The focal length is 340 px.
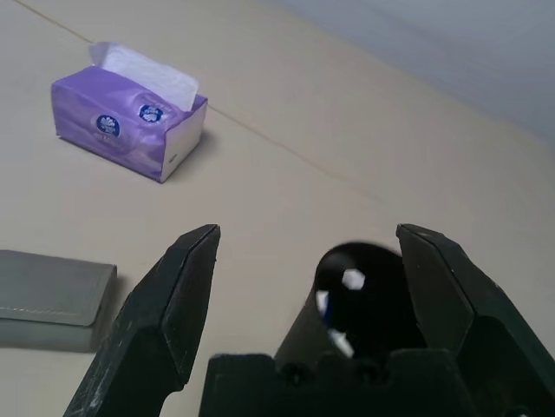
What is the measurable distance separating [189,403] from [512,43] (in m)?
1.427

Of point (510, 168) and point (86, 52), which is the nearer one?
point (86, 52)

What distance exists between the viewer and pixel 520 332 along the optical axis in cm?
7.3

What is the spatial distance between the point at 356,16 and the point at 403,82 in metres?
0.556

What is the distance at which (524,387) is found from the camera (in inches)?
2.69

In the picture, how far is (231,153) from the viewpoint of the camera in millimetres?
425

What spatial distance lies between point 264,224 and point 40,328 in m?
0.209

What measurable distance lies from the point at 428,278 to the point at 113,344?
0.284 ft

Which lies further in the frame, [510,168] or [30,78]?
[510,168]

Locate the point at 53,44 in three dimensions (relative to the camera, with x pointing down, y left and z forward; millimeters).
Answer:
(-225, 303, 464)

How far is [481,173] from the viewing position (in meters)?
0.639

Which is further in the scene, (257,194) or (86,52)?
(86,52)

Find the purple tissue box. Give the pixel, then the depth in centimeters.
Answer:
(131, 122), 31.5 centimeters

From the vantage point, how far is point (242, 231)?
34.2cm

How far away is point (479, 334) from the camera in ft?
0.261

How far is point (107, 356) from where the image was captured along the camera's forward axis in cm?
6.9

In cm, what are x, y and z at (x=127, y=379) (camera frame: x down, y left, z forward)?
(3.5, 3.0, 7.0)

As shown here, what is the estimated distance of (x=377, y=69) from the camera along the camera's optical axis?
0.880m
